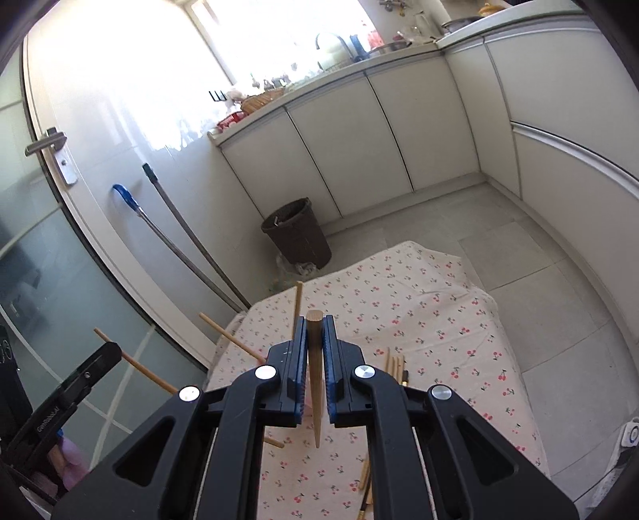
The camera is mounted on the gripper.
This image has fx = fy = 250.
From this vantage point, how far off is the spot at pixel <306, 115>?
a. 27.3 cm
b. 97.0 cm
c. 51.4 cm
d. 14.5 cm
b
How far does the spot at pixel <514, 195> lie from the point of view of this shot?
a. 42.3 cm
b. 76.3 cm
b
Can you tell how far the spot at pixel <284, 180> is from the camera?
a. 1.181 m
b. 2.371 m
a
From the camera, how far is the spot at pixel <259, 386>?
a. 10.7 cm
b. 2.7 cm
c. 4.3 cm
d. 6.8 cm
d
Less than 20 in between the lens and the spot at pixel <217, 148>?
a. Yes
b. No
b
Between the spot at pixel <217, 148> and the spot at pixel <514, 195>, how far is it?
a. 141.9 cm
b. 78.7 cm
a
